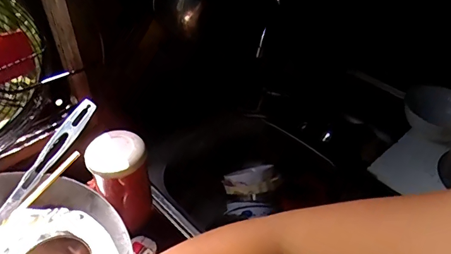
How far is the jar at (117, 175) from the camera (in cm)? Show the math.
Edge pixels: (99, 134), (143, 225)
Actual size: about 15.7 cm
Size in pixels = sqrt((143 - 99)^2 + (225 - 134)^2) = 101 px
Focal length: about 390 px
Distance from the camera = focal length * actual size / size in pixels = 390 * 15.7 / 101 = 60.6 cm
